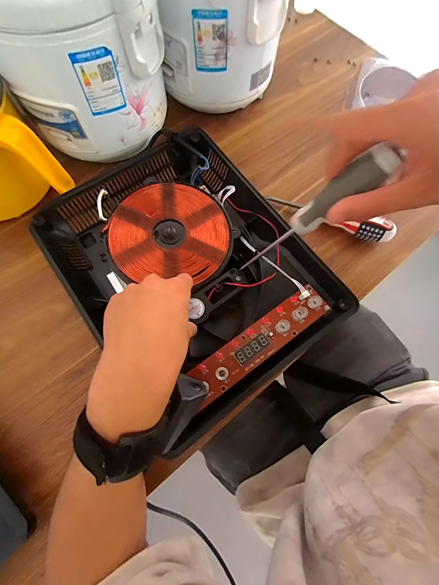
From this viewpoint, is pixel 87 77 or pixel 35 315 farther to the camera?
pixel 35 315

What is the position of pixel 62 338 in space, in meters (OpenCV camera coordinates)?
(-0.207, 0.061, 0.335)

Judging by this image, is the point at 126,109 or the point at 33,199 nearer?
the point at 126,109

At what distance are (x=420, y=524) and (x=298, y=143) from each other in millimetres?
508

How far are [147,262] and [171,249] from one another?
0.033 m

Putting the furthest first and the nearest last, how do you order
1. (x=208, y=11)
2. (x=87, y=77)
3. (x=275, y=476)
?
(x=275, y=476) → (x=208, y=11) → (x=87, y=77)

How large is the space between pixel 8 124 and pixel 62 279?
0.179 meters

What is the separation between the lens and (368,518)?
225 mm

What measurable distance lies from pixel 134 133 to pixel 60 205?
0.489ft

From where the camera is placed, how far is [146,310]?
0.187m

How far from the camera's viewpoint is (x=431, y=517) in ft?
0.717

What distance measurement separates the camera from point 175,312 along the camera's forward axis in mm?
205

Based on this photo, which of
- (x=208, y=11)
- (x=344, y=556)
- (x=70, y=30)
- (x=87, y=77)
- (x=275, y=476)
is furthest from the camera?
(x=275, y=476)

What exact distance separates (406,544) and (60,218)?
49.2cm

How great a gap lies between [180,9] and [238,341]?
16.53 inches

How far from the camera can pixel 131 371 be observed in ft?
0.525

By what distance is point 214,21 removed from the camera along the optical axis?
322mm

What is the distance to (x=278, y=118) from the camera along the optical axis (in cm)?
45.3

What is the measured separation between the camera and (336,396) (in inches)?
17.36

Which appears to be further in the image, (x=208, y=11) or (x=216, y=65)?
(x=216, y=65)

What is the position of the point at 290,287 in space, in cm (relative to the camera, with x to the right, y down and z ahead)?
(8.9, -0.7, 32.0)

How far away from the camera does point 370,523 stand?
21.9 cm

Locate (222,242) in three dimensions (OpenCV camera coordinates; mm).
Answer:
(3, -64, 325)
